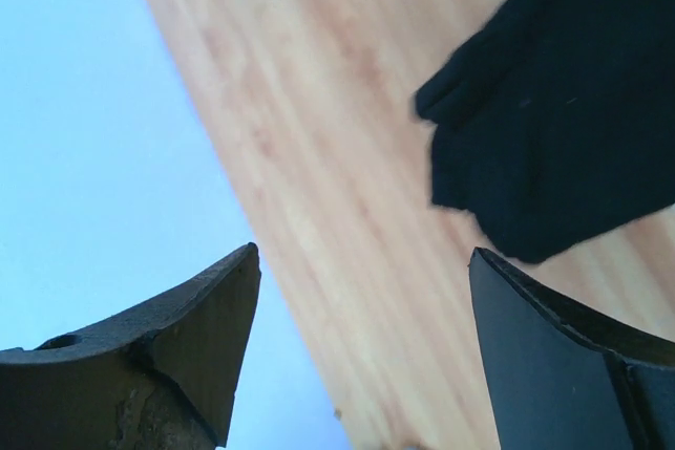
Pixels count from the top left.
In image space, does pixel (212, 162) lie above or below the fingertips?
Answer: Above
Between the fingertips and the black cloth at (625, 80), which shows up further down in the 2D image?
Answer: The fingertips
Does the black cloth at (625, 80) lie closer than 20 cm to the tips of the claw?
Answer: Yep
